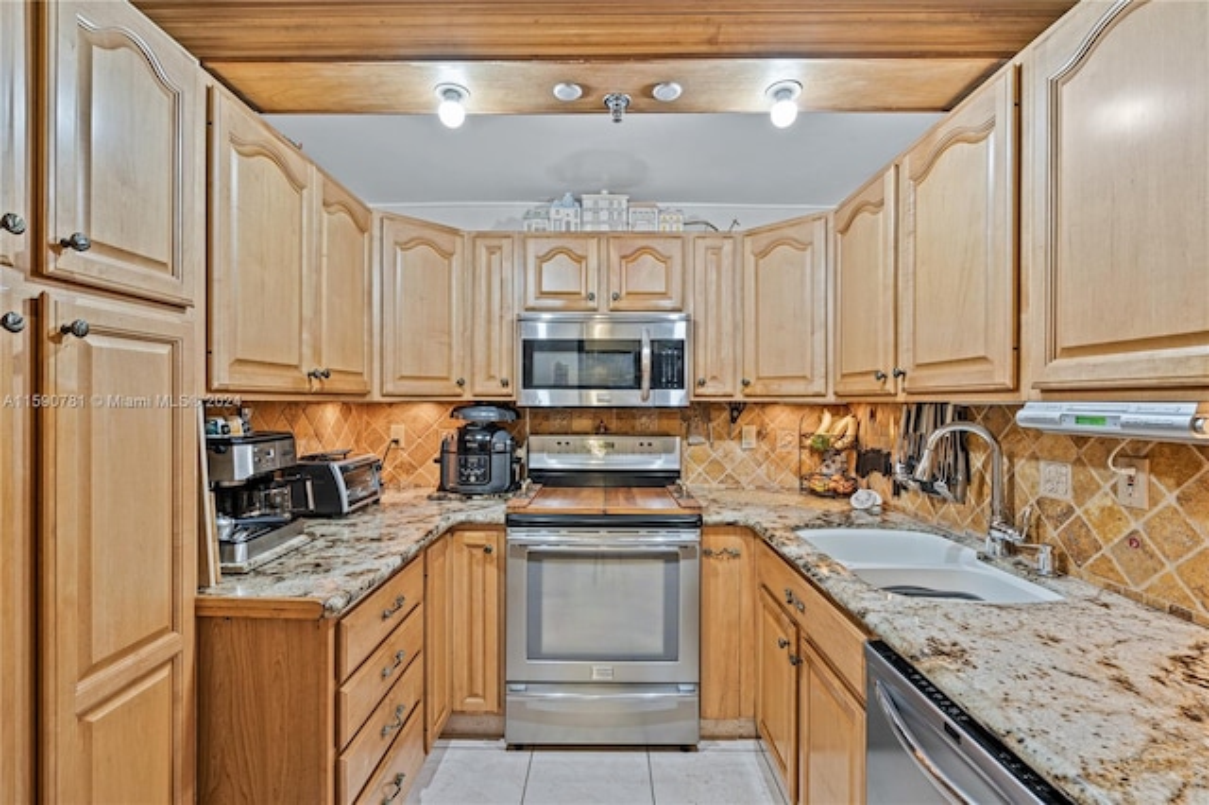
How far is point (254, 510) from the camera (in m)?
1.48
